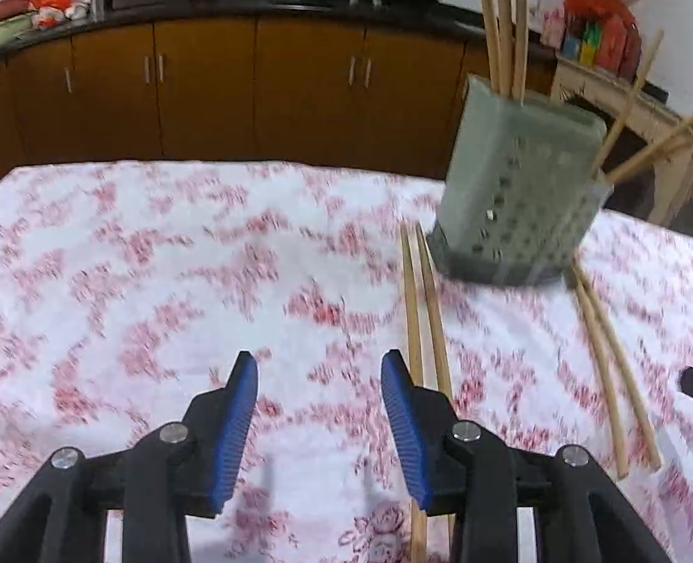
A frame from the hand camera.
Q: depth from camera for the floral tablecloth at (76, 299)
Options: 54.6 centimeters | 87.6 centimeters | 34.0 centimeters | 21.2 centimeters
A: 21.2 centimeters
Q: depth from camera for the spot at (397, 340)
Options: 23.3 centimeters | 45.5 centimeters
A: 23.3 centimeters
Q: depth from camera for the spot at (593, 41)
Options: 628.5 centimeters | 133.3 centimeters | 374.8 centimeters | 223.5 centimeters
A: 133.3 centimeters
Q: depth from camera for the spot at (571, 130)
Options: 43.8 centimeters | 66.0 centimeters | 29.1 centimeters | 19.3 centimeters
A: 19.3 centimeters
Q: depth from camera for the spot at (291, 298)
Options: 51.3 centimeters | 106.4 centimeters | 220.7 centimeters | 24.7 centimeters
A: 24.7 centimeters
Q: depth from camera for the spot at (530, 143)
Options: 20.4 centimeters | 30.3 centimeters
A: 20.4 centimeters
